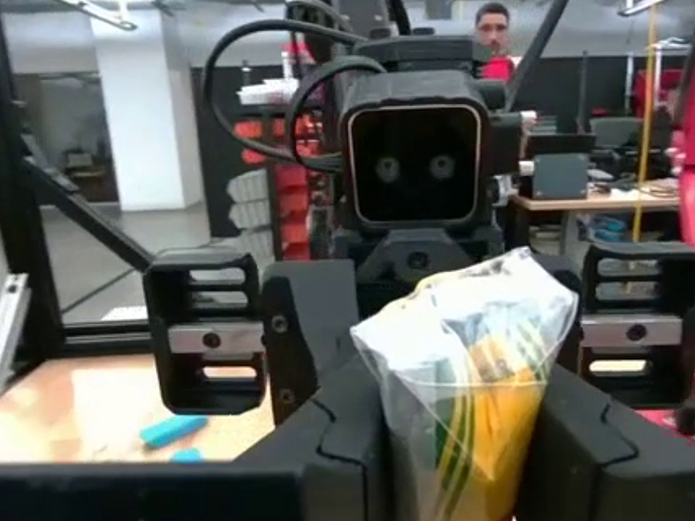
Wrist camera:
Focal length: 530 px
Query: Between the spot at (49, 406) and the spot at (469, 196), which is at greater depth?
Result: The spot at (49, 406).
Query: Please report the distance between the lens and the spot at (74, 417). (Unit: centimetres)
Result: Approx. 51.3 cm.
Query: which is nearer, the spot at (384, 114) or the spot at (30, 306)
Result: The spot at (384, 114).
Query: Distance of the spot at (407, 414) from the lens? (Unit: centimetres)
Result: Approx. 6.8 cm.
Query: How far does the spot at (116, 2) lie from the point of view of this shot? (Unit: centimetres)
Result: Approx. 467.6 cm.
Query: distance the spot at (469, 196) and the spot at (116, 2)
(Unit: centimetres)
Result: Approx. 540.1 cm.
